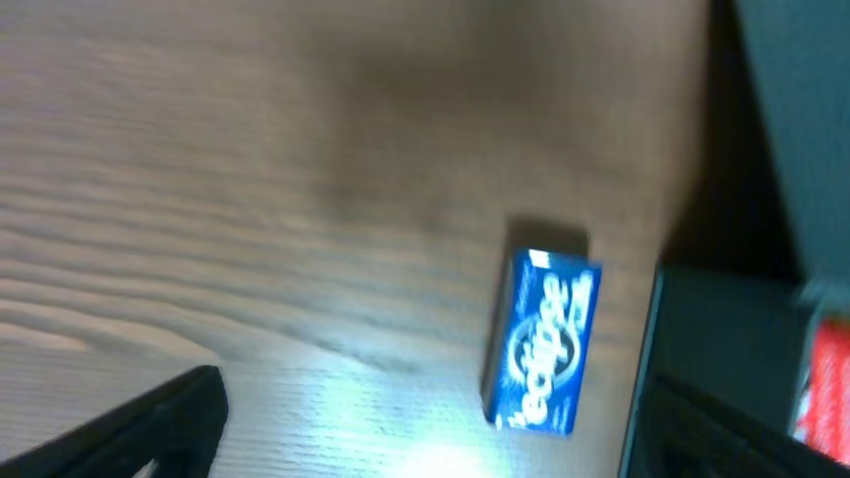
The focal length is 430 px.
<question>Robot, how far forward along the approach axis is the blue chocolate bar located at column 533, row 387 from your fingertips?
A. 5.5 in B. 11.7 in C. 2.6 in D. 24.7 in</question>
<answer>C</answer>
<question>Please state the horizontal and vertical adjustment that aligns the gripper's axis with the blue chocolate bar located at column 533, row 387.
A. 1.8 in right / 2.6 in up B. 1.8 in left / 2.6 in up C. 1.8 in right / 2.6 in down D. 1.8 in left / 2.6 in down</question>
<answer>C</answer>
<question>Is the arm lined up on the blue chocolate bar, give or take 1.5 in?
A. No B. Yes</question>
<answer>A</answer>
